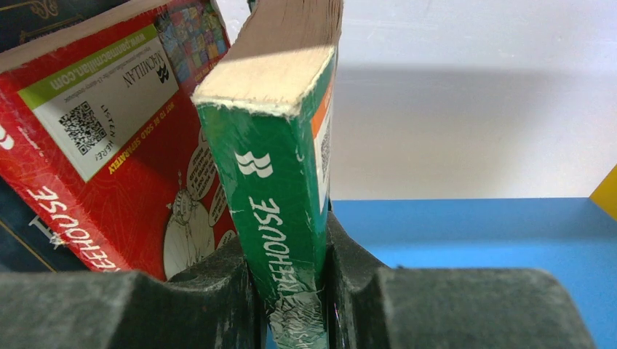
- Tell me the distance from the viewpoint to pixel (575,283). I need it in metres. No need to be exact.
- I'd say 0.28 metres.
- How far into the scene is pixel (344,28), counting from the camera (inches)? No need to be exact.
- The depth is 13 inches.
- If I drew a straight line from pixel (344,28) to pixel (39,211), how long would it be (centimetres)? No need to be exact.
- Looks like 31 centimetres.
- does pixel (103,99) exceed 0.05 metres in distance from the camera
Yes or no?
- Yes.
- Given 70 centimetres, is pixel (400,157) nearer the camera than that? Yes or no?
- Yes.
